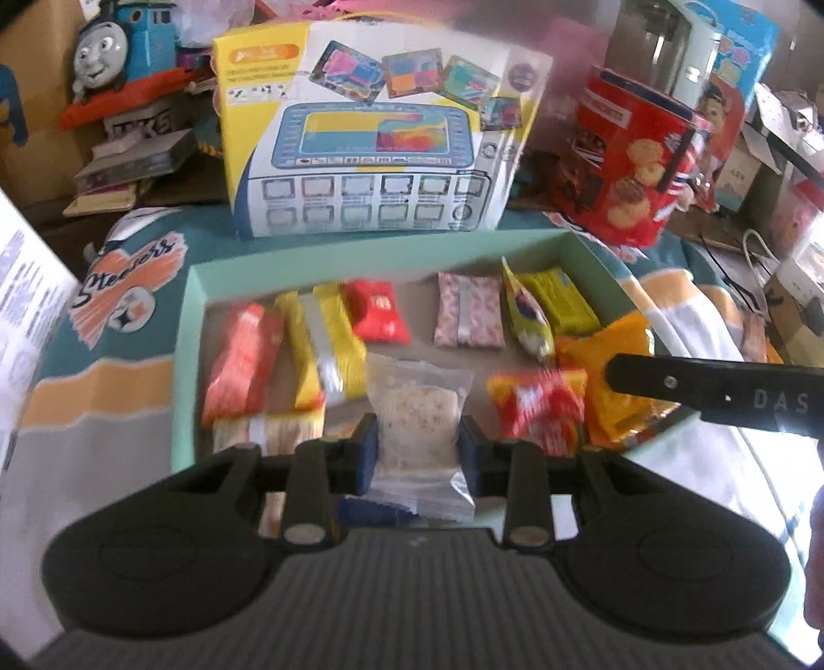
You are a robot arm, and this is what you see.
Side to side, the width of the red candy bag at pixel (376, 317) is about 39 mm.
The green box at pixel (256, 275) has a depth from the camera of 305 mm.
